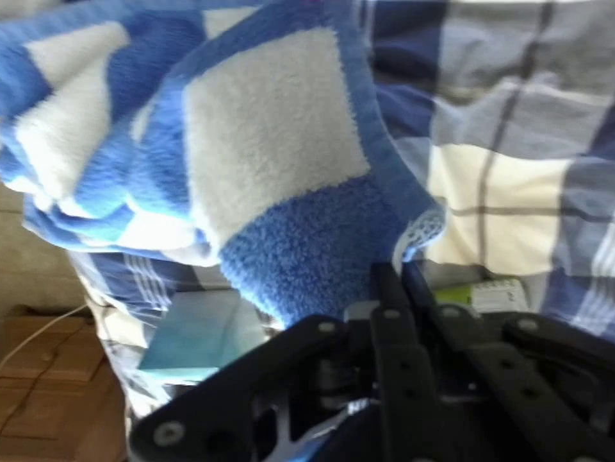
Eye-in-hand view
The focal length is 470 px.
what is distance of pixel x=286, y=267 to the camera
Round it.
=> Roughly 17 centimetres.
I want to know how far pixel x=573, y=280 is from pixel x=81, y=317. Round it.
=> Roughly 168 centimetres.
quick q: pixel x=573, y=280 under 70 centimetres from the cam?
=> Yes.
